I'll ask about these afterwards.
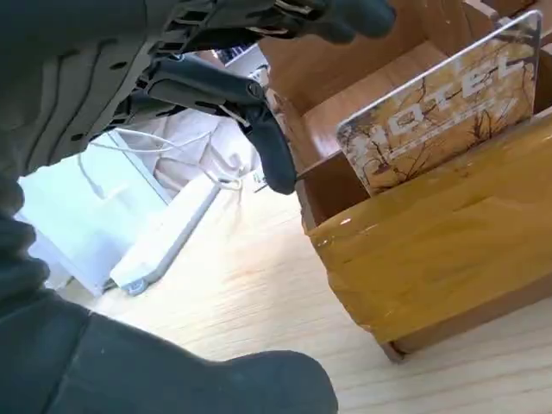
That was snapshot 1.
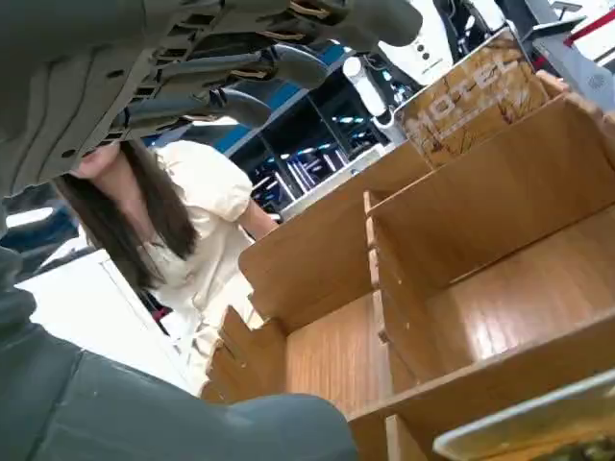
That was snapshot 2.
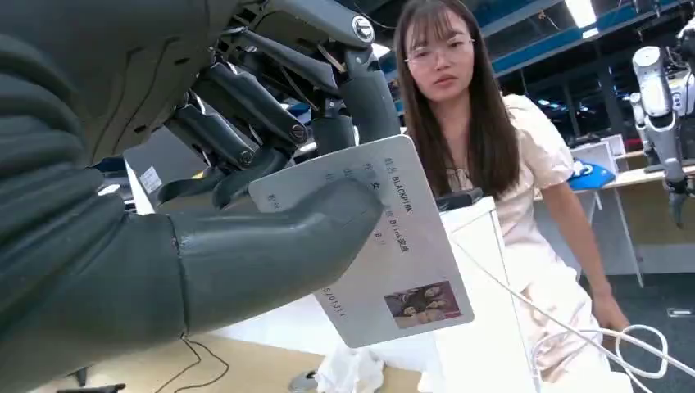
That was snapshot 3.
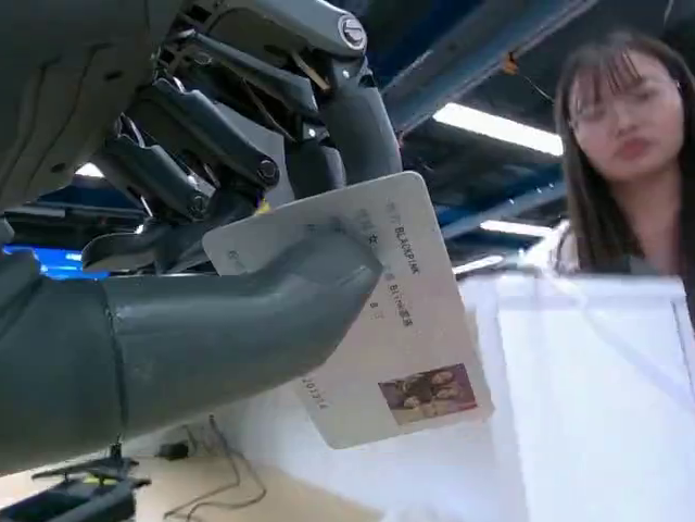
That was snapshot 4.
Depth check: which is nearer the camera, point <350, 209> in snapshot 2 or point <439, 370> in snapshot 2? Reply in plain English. Point <439, 370> in snapshot 2, by the look of it.
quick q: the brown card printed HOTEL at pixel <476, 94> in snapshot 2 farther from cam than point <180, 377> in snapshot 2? No.
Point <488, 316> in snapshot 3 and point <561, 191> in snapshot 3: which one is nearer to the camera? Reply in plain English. Point <488, 316> in snapshot 3 is in front.
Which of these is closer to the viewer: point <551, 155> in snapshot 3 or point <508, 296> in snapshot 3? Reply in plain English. It looks like point <508, 296> in snapshot 3 is nearer.
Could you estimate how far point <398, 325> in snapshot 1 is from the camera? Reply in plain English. About 13.0 cm.
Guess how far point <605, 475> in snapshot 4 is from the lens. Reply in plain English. Its depth is about 31.5 cm.
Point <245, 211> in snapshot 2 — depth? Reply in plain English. That's 95.5 cm.
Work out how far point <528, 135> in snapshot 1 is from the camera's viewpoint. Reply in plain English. Roughly 10.2 cm from the viewpoint.
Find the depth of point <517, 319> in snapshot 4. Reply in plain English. Estimated at 31.0 cm.
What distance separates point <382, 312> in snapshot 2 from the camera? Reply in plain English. The camera is 14.2 cm from point <382, 312> in snapshot 2.
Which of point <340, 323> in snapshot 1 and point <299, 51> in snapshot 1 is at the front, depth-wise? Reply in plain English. Going with point <340, 323> in snapshot 1.
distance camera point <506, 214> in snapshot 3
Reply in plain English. Roughly 74.5 cm from the viewpoint.
